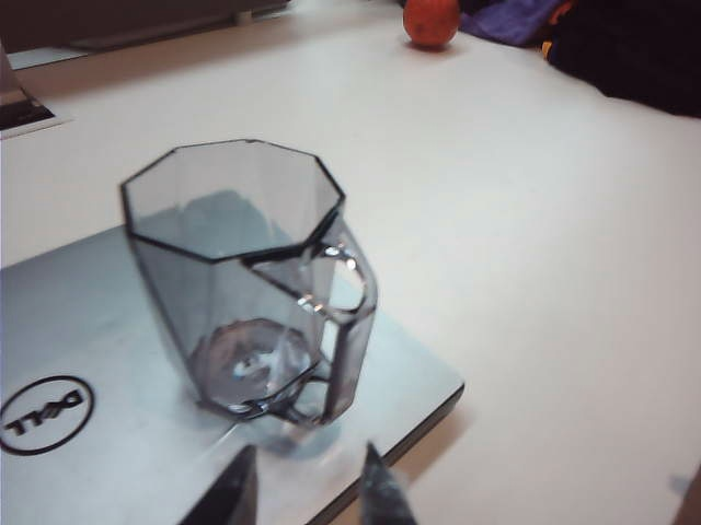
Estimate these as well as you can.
1 inch forward along the gripper axis — would that still leave it short of the cup seen at (249, 278)? Return a boolean.
True
camera to the closed laptop seen at (100, 361) distance pls
[inches]
Roughly 9.6 inches.
does the gripper's pointing line pass within 0.5 inches of the cup seen at (249, 278)
Return a boolean.
False
Should you shift left or right to be lined up with the closed laptop seen at (100, 361)?
Left.
